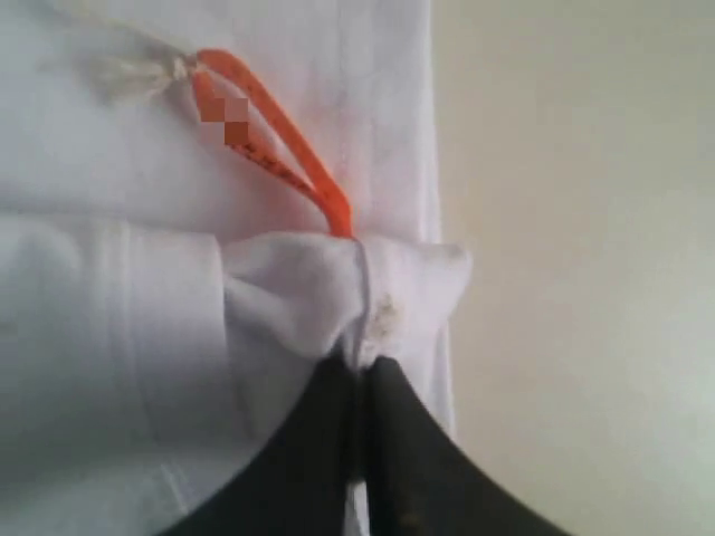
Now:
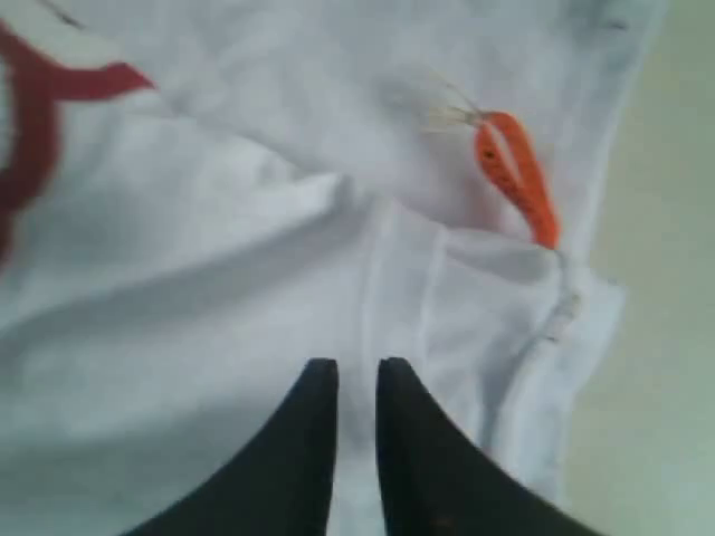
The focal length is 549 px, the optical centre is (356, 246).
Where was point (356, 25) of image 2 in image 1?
out of view
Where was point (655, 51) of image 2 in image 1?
out of view
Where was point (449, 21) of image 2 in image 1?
out of view
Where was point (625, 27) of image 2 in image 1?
out of view
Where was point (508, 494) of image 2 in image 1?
on the gripper
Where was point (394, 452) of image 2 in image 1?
on the gripper
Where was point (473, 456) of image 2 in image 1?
on the gripper
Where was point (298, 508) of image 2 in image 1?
on the gripper
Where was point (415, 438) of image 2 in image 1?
on the gripper
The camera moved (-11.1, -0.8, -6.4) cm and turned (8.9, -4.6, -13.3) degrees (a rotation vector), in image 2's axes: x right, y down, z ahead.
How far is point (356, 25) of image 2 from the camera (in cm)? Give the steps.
Match in image 1: out of view, so can't triangulate
Depth by eye ~ 19.6 cm
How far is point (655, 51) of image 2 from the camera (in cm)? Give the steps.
Match in image 1: out of view, so can't triangulate
Depth by eye ~ 20.6 cm
